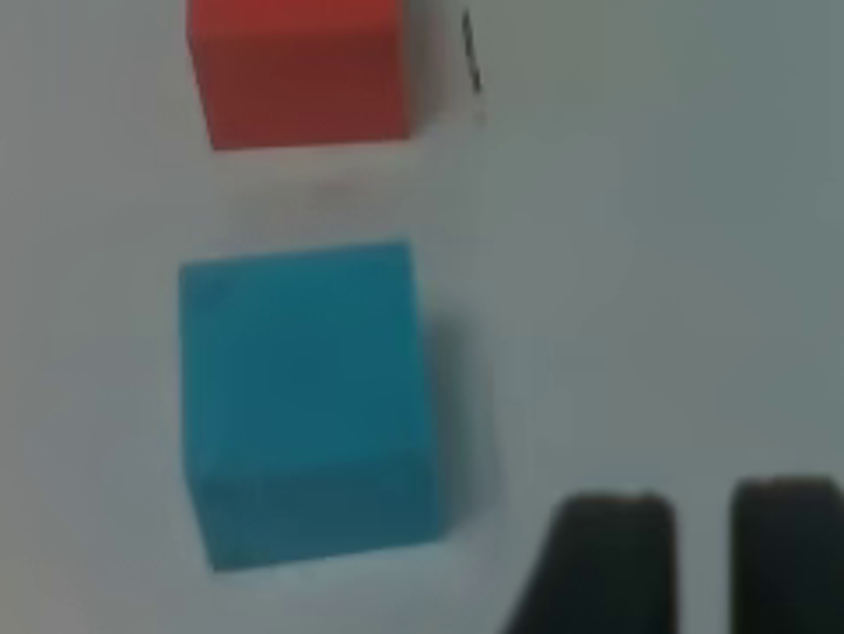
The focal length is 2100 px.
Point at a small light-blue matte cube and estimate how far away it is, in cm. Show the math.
Position in the image: (309, 404)
Edges: (289, 253), (327, 559)
Span in the image = √((327 - 289)² + (559 - 253)²) = 308 px
Physical span ≈ 5.3 cm
Distance from the camera = focal length × physical span / span in the image = 2100 × 5.3 / 308 = 36.1 cm
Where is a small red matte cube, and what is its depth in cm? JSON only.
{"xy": [299, 5], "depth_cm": 39.1}
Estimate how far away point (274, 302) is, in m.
0.36
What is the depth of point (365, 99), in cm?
40.7
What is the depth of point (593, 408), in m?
0.38
